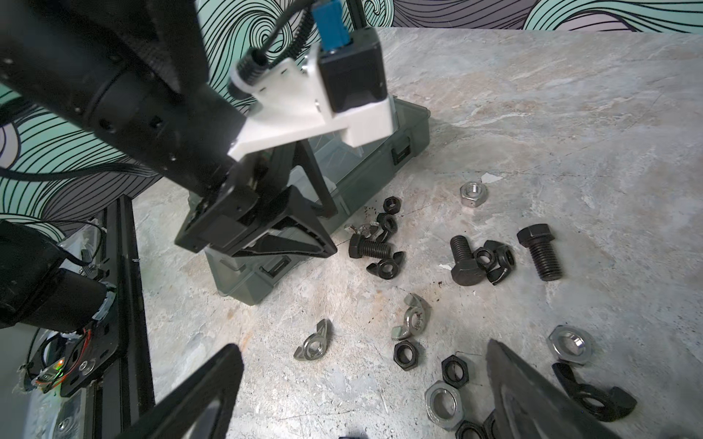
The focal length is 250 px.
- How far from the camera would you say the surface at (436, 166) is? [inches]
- approx. 12.1 in
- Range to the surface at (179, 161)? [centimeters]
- approx. 13.1 cm
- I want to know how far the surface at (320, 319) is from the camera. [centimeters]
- approx. 24.1 cm
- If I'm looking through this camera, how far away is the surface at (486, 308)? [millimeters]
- approx. 202 mm
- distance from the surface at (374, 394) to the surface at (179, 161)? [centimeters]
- approx. 19.9 cm
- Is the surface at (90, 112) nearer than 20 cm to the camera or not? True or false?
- true
